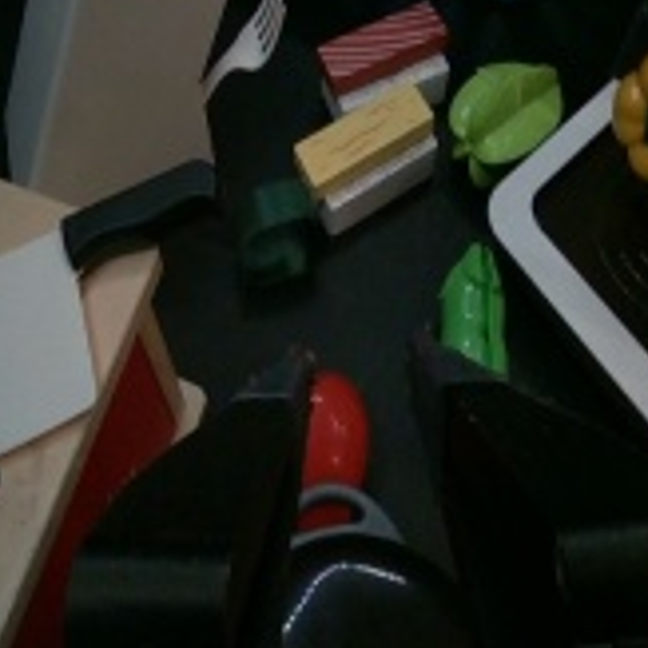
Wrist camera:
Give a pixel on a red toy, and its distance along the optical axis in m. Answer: (327, 439), 0.29 m
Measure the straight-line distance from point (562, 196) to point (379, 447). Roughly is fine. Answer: 0.14 m
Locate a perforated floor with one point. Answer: not in this picture
